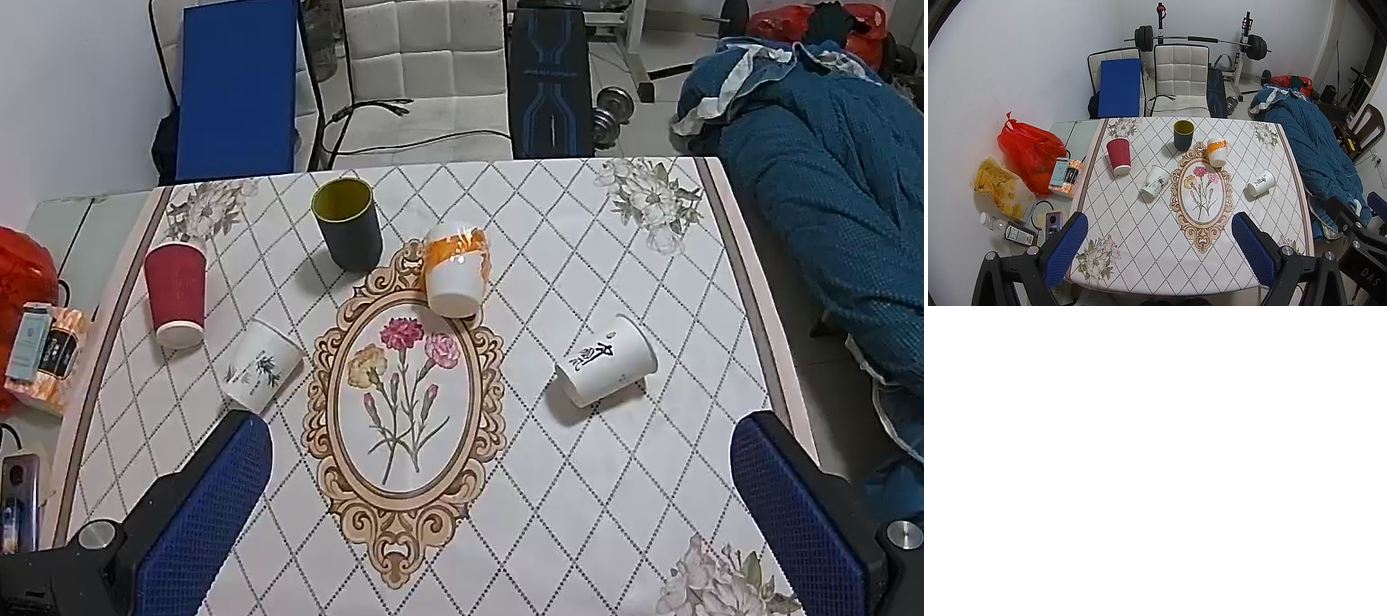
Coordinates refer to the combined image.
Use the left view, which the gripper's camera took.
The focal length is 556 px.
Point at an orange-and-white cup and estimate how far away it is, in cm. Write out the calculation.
Pixel: (456, 268)
Opposite edges: (456, 227), (456, 319)
Apparent size = 319 - 227 = 92 px
True size ≈ 10.5 cm
Distance = focal length * true size / apparent size = 556 * 10.5 / 92 = 63.5 cm
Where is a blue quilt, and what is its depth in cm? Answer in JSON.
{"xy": [893, 275], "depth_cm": 106.3}
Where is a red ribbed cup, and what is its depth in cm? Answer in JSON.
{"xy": [177, 295], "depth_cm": 58.3}
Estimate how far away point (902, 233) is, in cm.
117.5
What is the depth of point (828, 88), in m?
1.51
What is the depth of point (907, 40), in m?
2.42
